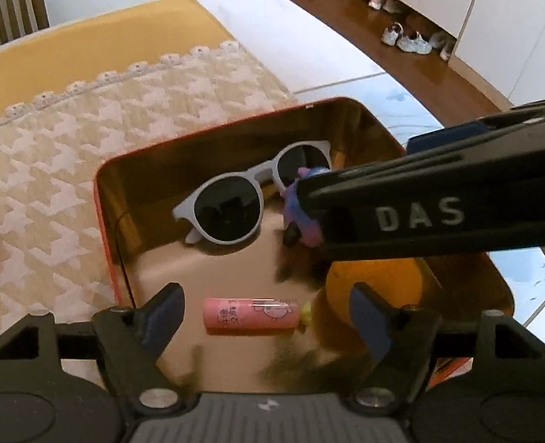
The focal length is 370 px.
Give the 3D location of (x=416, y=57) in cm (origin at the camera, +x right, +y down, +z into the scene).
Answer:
(80.7, -90.1, 179.2)

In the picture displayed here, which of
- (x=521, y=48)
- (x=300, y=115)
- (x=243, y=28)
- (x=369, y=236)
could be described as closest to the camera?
(x=369, y=236)

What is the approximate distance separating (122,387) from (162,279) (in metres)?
0.166

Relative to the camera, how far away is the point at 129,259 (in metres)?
0.225

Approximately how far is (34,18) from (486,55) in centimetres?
194.3

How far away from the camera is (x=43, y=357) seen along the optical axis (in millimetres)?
66

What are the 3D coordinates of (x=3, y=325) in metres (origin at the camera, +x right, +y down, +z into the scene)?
(-0.178, 0.072, 0.191)

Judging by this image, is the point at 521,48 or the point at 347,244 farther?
the point at 521,48

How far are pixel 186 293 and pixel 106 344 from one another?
0.141 meters

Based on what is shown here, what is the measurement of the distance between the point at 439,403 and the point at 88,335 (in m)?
0.085

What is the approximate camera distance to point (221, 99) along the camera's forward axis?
323 mm

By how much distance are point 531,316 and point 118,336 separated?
282 millimetres

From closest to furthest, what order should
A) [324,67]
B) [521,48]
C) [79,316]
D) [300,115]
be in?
[79,316], [300,115], [324,67], [521,48]

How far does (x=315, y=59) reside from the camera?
378 mm

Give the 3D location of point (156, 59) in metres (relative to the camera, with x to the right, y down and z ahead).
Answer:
(-0.124, -0.171, 0.352)

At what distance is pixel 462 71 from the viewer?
1706 millimetres

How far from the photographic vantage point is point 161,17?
16.06 inches

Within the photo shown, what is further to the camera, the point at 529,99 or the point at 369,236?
the point at 529,99

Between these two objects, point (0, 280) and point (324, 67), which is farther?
point (324, 67)

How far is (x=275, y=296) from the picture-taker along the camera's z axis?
225 mm

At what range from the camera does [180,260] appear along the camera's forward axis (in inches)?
9.12

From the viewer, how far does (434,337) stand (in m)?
0.087

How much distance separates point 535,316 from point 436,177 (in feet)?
0.808
